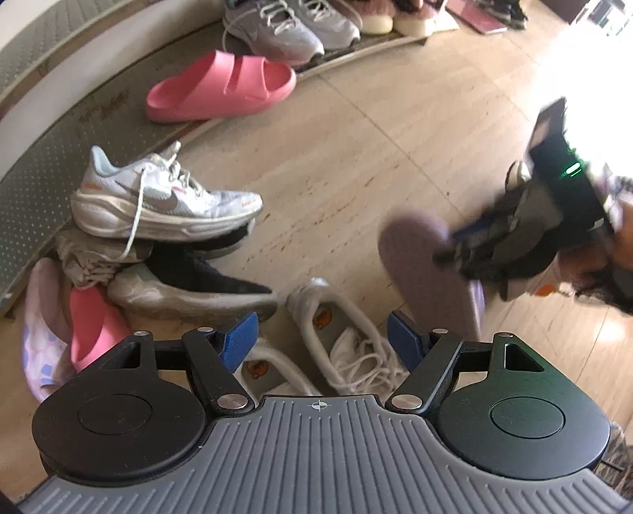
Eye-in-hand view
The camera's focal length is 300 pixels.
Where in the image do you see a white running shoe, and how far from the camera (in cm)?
column 158, row 197, 26.9 cm
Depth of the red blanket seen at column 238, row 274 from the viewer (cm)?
Not in the image
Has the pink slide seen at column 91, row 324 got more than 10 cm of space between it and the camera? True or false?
True
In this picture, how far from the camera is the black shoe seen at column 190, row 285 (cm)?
About 32.6 cm
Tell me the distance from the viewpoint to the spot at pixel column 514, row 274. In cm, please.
About 17.6 cm
